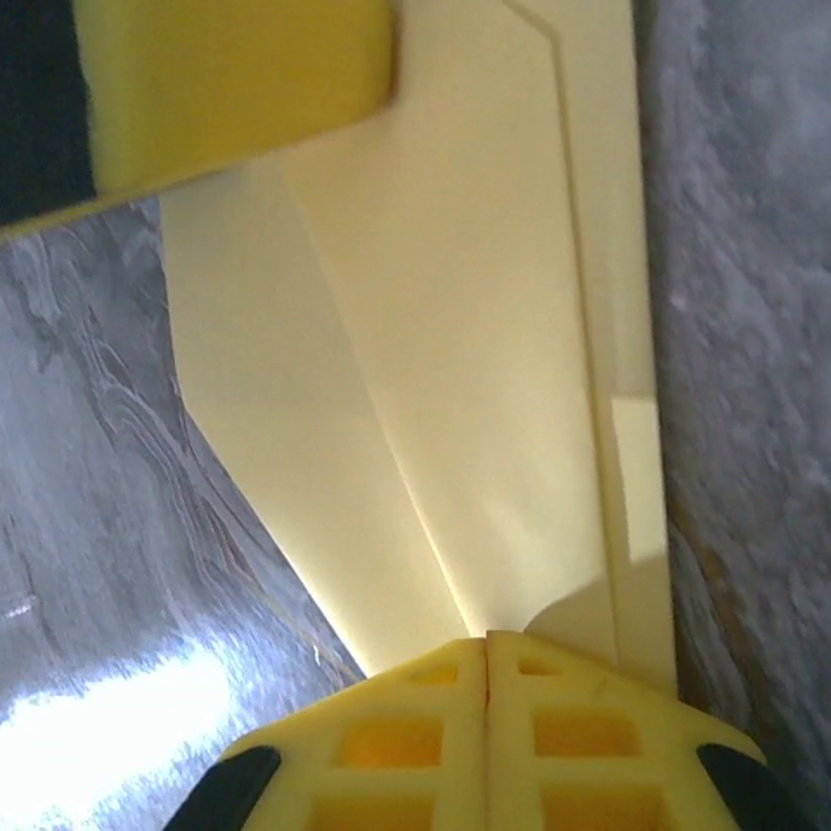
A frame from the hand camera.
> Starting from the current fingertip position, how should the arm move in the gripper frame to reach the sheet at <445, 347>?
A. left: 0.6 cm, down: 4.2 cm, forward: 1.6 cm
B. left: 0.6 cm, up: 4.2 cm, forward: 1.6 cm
B
